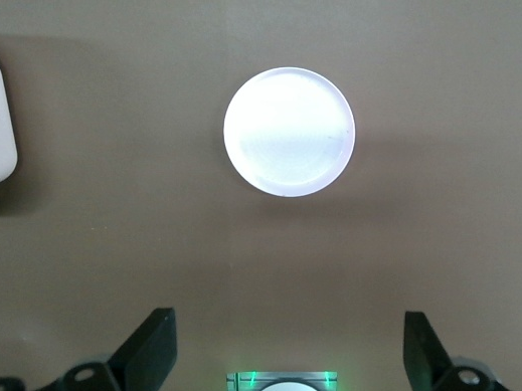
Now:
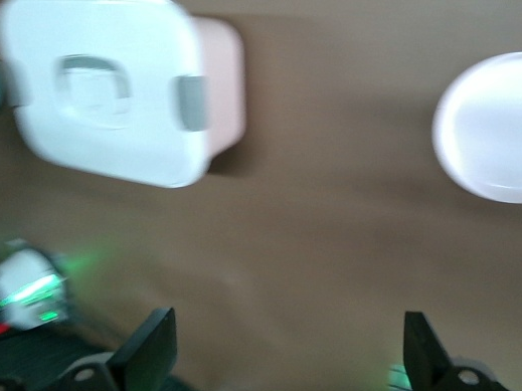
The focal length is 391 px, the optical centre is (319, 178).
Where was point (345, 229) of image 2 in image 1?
[155, 250]
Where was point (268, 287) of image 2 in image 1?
[78, 334]
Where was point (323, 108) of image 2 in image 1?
[111, 130]
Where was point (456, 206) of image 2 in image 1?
[255, 208]
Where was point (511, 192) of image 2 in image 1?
[297, 188]
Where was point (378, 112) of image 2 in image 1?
[168, 129]
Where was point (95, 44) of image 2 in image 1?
out of view
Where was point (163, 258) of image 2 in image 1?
out of view
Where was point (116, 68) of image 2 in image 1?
out of view
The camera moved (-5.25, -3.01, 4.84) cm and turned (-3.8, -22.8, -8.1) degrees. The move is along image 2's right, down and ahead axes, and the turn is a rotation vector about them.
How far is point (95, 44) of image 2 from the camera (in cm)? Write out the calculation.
Match in image 1: out of view, so can't triangulate
Estimated depth ~ 48.9 cm
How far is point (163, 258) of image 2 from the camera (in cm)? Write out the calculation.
Match in image 1: out of view, so can't triangulate
Estimated depth ~ 81.4 cm
